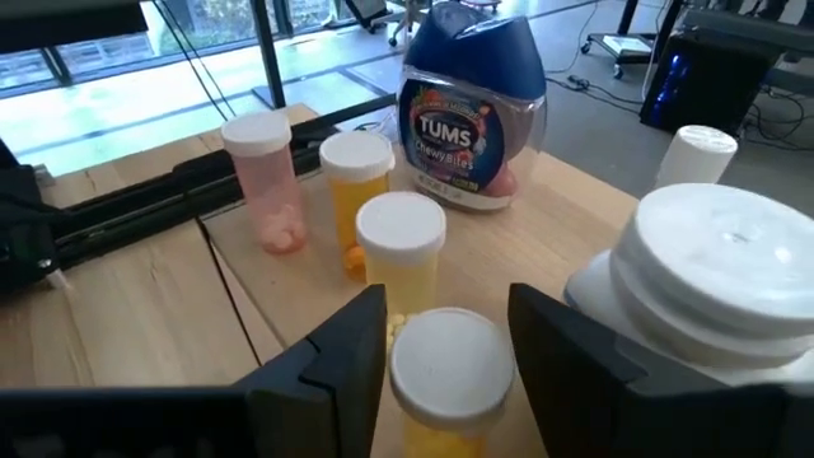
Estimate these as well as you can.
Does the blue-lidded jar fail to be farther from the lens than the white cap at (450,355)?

no

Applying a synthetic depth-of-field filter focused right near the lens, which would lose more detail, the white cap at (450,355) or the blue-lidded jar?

the blue-lidded jar

